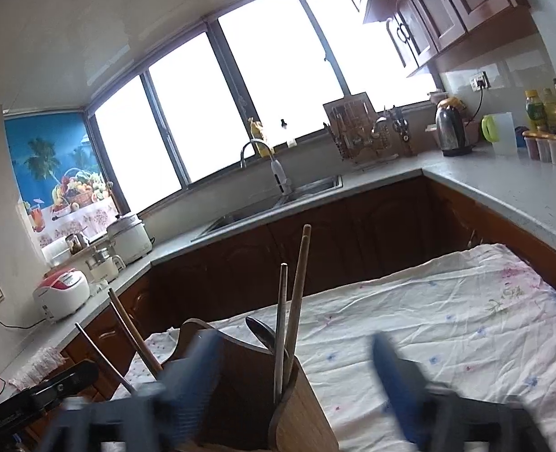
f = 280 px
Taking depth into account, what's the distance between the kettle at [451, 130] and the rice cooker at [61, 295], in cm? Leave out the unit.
191.7
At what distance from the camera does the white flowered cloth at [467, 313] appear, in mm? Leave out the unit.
298
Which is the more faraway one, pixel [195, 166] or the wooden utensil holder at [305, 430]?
pixel [195, 166]
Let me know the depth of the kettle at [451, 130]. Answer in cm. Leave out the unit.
98.1
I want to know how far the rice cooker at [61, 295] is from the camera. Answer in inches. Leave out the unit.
39.3
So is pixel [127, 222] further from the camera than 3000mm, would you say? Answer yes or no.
No
